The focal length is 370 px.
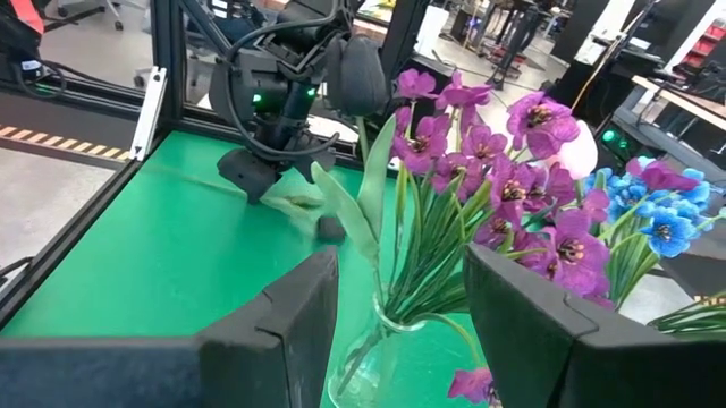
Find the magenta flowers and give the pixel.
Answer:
(511, 170)

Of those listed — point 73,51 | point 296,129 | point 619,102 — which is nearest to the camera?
point 296,129

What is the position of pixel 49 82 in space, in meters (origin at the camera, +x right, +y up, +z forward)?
(-0.536, 0.203, 0.624)

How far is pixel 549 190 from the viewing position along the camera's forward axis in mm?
194

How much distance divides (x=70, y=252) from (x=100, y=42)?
9.877 ft

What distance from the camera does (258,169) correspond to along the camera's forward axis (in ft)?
1.441

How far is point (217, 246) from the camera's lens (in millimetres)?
462

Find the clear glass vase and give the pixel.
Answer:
[391, 357]

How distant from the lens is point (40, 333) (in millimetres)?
329

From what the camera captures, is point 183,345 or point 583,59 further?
point 583,59

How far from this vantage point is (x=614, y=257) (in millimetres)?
348

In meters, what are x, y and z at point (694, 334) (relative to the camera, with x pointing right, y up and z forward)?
(0.280, -0.113, 0.306)

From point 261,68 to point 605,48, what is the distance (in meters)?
4.147

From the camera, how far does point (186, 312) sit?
383mm

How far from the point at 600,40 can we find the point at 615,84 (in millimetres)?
484

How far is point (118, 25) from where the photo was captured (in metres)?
2.966

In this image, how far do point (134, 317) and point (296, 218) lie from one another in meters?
0.241

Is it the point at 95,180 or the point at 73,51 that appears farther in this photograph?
the point at 73,51

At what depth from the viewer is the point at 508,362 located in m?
0.078

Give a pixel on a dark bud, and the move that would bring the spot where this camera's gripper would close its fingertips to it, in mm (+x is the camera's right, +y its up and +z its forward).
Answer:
[330, 228], offset (-55, -21, 416)
